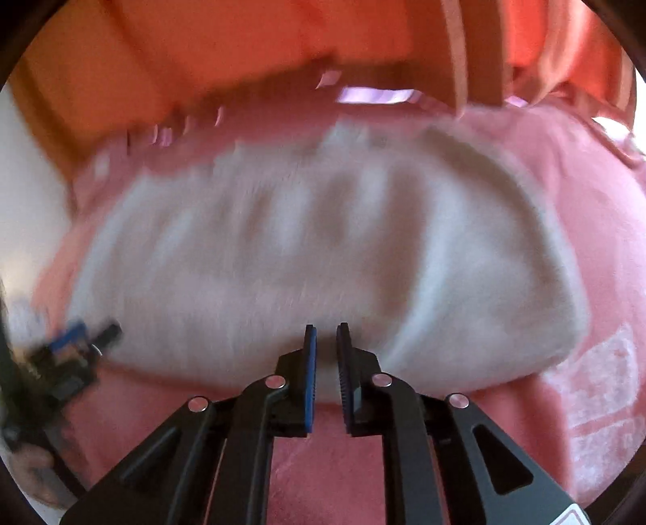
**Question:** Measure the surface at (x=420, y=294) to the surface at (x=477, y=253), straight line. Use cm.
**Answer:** 4.9 cm

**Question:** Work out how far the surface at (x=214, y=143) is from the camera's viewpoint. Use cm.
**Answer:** 37.6 cm

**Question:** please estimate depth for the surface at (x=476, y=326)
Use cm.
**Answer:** 11.2 cm

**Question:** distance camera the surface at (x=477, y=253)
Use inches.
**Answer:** 5.1 in

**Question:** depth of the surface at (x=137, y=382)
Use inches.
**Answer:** 5.7 in

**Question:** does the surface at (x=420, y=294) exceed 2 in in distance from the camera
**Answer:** yes

